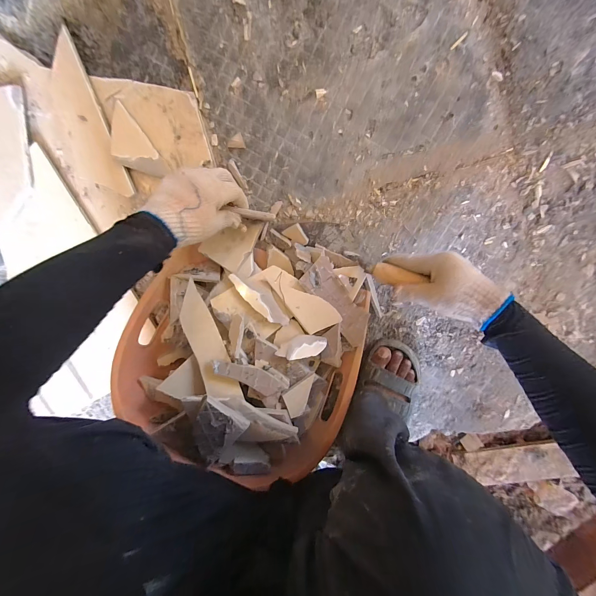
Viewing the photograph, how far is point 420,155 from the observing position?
1.495 feet

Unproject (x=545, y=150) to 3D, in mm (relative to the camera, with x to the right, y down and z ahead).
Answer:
(401, -239, 428)

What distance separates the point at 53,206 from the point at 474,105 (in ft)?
2.624

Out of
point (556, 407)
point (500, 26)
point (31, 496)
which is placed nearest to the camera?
point (31, 496)

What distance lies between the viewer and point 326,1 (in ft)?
1.431

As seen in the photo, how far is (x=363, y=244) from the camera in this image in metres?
0.494

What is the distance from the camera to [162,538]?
11.28 inches

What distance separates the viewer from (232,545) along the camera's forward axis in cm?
32.7

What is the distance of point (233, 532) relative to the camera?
0.334 meters

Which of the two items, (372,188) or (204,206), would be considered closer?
(204,206)

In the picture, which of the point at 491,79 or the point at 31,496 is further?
the point at 491,79

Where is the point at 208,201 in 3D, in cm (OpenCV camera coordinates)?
(-12.2, -13.2, 36.3)

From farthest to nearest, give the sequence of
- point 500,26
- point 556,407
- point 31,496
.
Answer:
point 500,26 → point 556,407 → point 31,496

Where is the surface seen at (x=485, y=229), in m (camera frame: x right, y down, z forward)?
(0.326, -0.119, 0.461)

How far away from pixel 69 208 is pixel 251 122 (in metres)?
0.407

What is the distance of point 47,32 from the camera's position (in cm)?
50.9

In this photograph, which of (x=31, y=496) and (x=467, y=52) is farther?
(x=467, y=52)

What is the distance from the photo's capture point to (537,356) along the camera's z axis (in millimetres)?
320

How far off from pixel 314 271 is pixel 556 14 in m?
0.526

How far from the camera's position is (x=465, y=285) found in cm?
34.3

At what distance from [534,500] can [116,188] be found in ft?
3.743

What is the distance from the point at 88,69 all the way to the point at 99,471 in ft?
2.208

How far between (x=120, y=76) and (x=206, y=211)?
38.2cm
